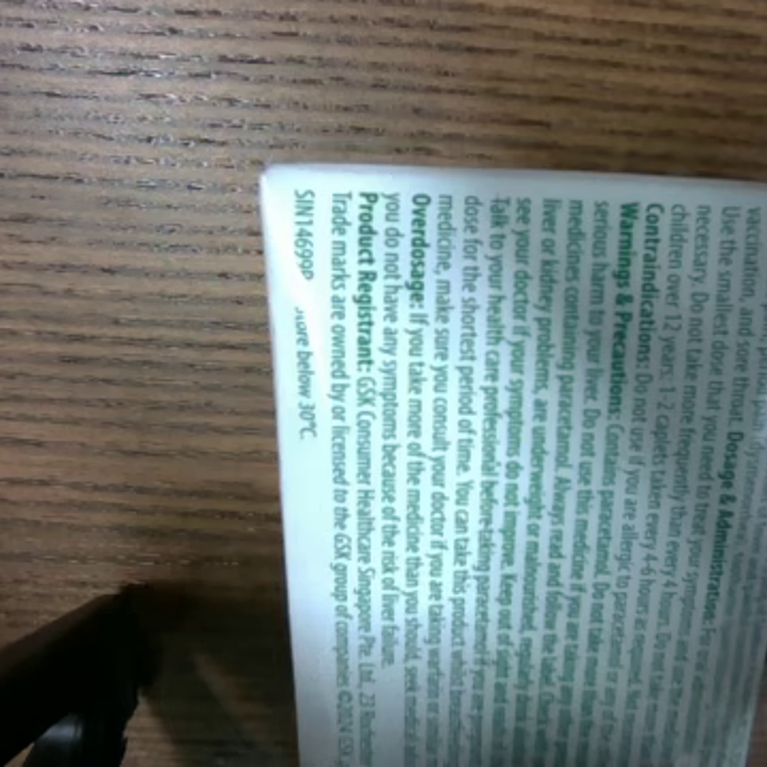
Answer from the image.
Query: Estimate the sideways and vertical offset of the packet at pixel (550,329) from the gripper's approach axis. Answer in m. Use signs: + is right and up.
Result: [0.010, 0.041]
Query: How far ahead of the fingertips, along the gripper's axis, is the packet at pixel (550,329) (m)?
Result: 0.010
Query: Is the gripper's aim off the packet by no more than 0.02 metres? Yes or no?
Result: no
